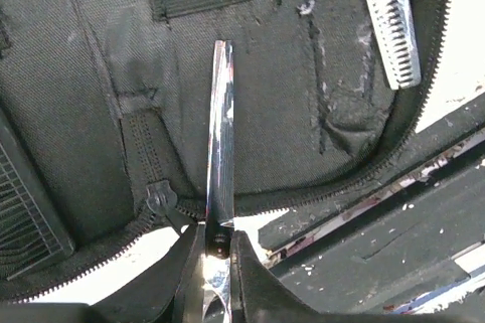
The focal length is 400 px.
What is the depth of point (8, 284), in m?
0.131
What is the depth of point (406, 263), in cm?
19.0
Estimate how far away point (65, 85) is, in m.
0.121
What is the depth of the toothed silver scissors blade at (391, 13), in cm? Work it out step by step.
Real size ≈ 1.2 cm
Edge pixels: (371, 17), (410, 10)
Apparent size = √((410 - 371)² + (17 - 10)²) = 40 px
Depth = focal length × real size / apparent size = 400 × 1.2 / 40 = 12.0 cm
